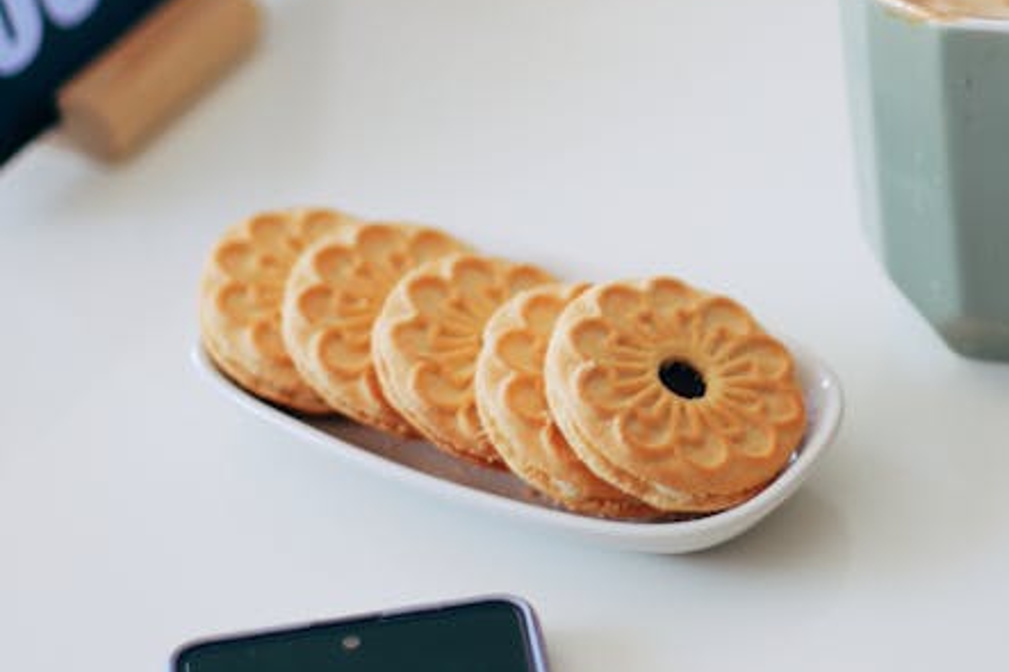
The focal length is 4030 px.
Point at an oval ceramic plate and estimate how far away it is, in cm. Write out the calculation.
Position in the image: (534, 504)
Opposite edges: (197, 365), (800, 484)
Apparent size = sqrt((800 - 197)^2 + (484 - 365)^2) = 615 px
Physical size ≈ 13.1 cm
Depth = focal length * physical size / apparent size = 4030 * 13.1 / 615 = 85.8 cm
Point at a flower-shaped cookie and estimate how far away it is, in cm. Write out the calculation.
Position in the image: (675, 395)
Opposite edges: (556, 324), (789, 459)
Apparent size = sqrt((789 - 556)^2 + (459 - 324)^2) = 269 px
Physical size ≈ 5.6 cm
Depth = focal length * physical size / apparent size = 4030 * 5.6 / 269 = 83.9 cm
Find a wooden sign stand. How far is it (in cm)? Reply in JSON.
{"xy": [160, 69], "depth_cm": 100.8}
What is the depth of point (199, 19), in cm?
102.8
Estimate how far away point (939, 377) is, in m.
0.900
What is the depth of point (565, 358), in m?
0.841
